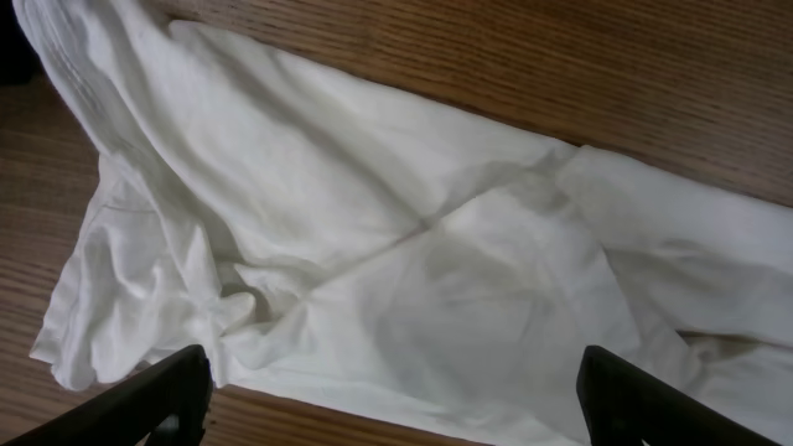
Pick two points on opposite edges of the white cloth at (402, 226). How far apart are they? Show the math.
Real span ≈ 16.1 cm
Edges: (377, 418), (419, 97)
Span in the image = √((419 - 377)² + (418 - 97)²) = 324 px
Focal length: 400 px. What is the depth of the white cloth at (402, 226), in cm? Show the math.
Distance from the camera = focal length × real span / span in the image = 400 × 16.1 / 324 = 19.9 cm
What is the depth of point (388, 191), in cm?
18.4
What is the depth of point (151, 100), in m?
0.17
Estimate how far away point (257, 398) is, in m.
0.22
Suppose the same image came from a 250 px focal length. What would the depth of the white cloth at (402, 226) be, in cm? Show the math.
Distance from the camera = focal length × real span / span in the image = 250 × 16.1 / 324 = 12.4 cm
